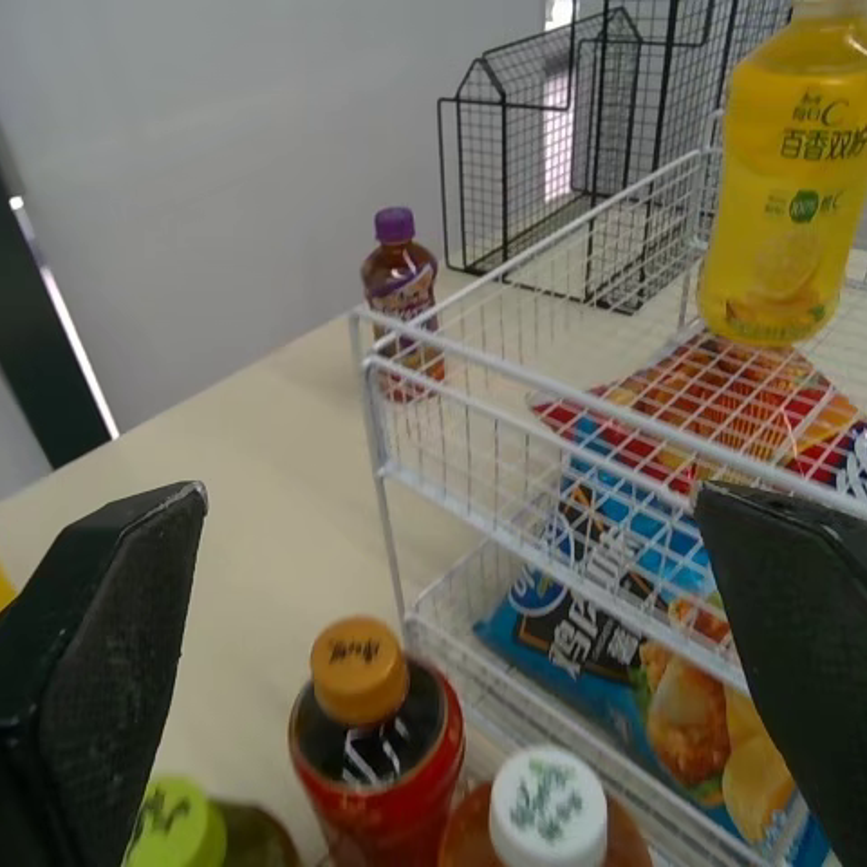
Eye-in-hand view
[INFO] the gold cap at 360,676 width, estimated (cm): 2.9
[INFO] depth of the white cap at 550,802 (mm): 183
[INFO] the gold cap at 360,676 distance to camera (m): 0.222
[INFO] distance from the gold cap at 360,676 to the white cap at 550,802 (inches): 2.6
